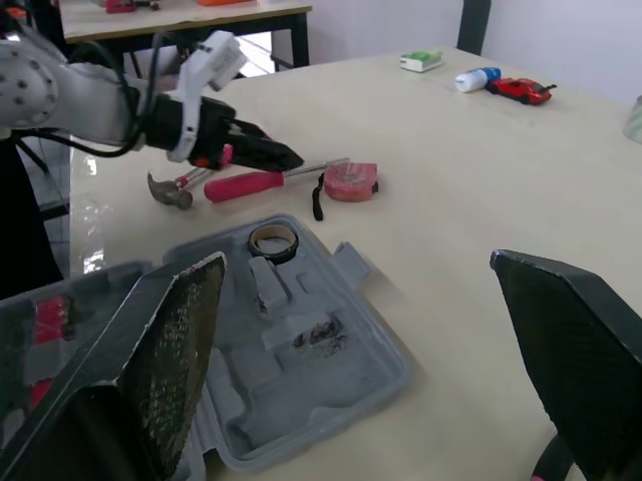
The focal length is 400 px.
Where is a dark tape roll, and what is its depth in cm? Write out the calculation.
Position in the image: (264, 232)
Edge pixels: (250, 234), (295, 252)
Apparent size = sqrt((295 - 250)**2 + (252 - 234)**2) = 48 px
Physical size ~ 4.4 cm
Depth = focal length * physical size / apparent size = 400 * 4.4 / 48 = 36.7 cm
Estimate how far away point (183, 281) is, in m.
0.075
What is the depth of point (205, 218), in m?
0.406
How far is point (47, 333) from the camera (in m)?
0.268
